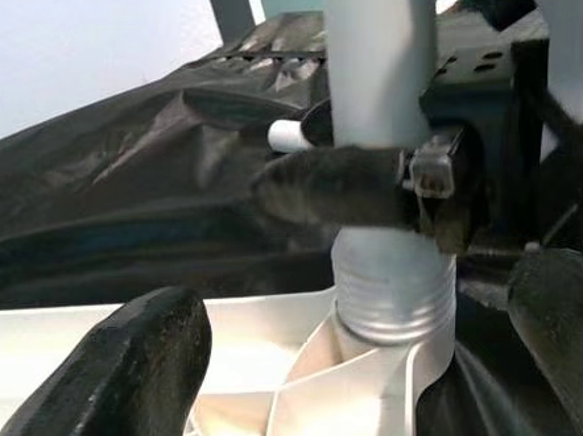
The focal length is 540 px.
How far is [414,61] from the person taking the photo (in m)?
0.163

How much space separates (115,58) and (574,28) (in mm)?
553

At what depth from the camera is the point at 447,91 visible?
149 mm

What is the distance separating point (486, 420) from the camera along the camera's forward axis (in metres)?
0.197

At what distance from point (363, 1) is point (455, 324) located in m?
0.144

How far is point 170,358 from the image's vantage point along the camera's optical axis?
0.266ft

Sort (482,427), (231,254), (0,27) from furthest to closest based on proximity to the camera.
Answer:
(0,27) → (231,254) → (482,427)

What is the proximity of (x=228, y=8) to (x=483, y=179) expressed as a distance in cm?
63.8

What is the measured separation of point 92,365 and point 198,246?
0.245 m

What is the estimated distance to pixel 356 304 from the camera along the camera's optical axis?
0.207 metres

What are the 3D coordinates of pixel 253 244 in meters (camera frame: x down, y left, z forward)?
(0.015, 0.020, 0.306)

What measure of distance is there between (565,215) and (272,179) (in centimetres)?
9.3

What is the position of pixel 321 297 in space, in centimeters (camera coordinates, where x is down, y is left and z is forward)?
(3.4, -1.3, 23.3)

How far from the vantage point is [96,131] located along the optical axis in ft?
1.453

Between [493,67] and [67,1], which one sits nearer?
[493,67]

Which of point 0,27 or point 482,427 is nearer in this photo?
point 482,427

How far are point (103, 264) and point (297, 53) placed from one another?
0.291 meters

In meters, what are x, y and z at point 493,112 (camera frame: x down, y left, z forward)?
(-0.028, -0.054, 0.140)

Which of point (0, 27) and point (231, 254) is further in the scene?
point (0, 27)

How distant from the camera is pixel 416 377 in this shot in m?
0.204

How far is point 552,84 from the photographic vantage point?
0.134m

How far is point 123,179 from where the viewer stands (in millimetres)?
385

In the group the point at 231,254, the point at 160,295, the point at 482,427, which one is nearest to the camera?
the point at 160,295
